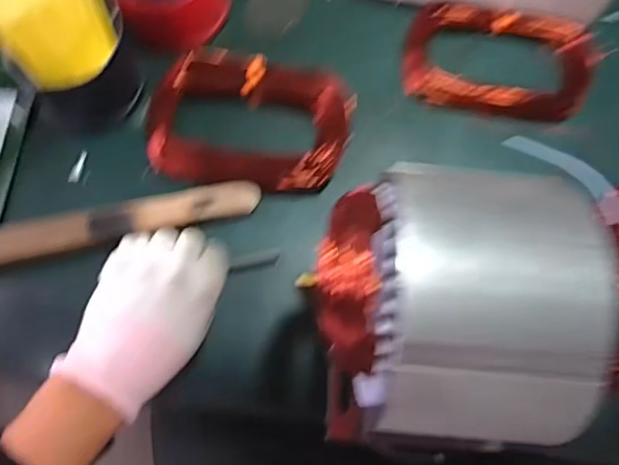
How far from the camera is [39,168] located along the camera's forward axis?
1.529 feet

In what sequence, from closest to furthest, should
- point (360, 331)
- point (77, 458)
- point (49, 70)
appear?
point (360, 331) < point (77, 458) < point (49, 70)

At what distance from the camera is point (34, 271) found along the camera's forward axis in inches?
17.25

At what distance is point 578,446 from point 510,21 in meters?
0.397

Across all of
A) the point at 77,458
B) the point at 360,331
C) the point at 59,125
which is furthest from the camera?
the point at 59,125

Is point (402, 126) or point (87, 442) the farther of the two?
point (402, 126)

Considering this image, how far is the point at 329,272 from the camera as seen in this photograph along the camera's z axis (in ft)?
0.863

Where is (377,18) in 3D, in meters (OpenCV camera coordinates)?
(0.071, -0.225, 0.531)

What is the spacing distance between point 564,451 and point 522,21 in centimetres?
39.8

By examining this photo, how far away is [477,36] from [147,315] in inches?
16.57

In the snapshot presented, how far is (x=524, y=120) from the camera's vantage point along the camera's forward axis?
0.489 m

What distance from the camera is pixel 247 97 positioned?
1.578ft

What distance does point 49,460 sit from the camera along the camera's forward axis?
315 millimetres

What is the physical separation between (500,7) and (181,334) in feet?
1.439

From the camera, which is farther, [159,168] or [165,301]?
[159,168]

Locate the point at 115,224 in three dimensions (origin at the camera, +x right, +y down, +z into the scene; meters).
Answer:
(-0.168, -0.007, 0.433)

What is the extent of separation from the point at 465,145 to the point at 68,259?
36.4 cm

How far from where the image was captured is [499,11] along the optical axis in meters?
0.503

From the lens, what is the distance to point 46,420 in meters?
0.319

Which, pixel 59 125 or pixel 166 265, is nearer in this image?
pixel 166 265

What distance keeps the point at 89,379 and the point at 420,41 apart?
1.334 ft

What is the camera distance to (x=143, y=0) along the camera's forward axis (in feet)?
1.536

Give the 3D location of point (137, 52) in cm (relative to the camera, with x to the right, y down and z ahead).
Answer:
(-16.7, -17.5, 48.4)
